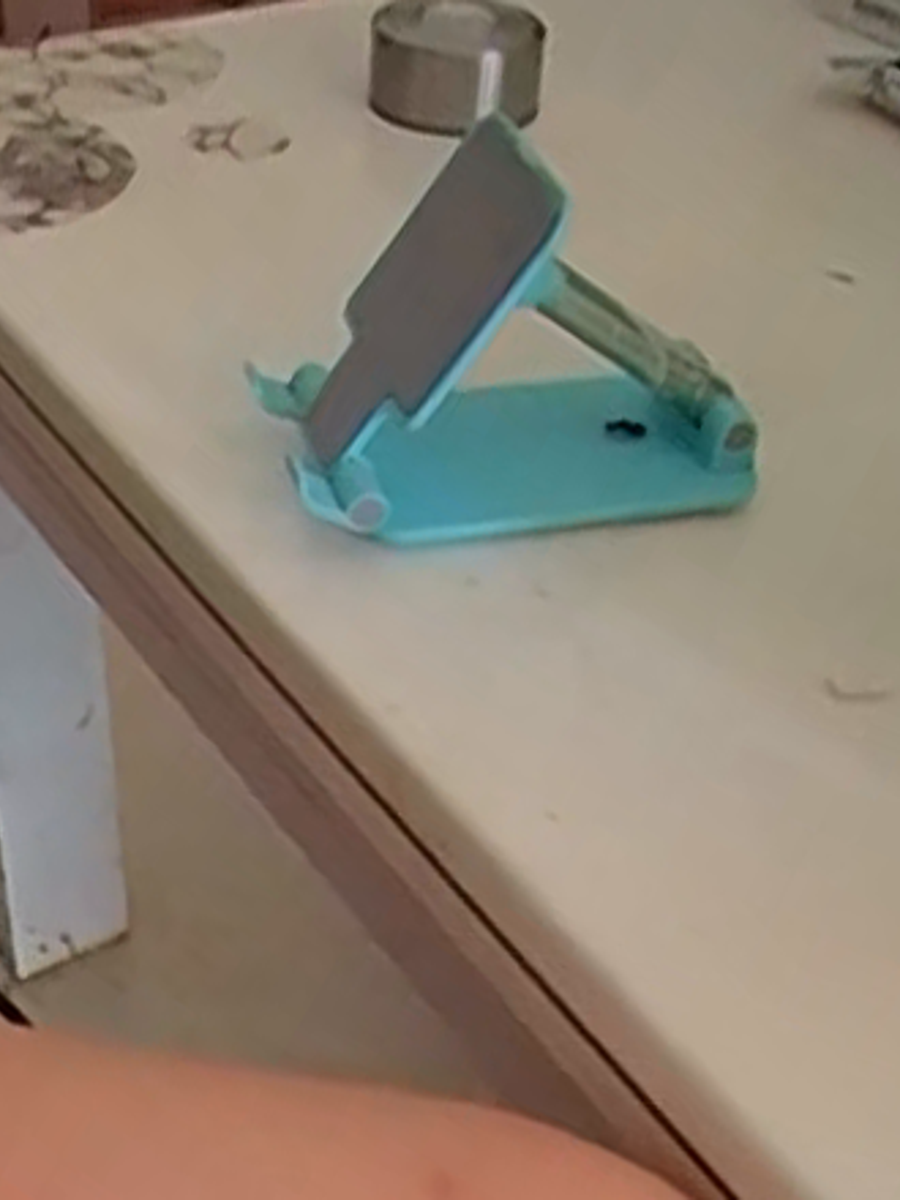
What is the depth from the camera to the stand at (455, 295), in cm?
41.4
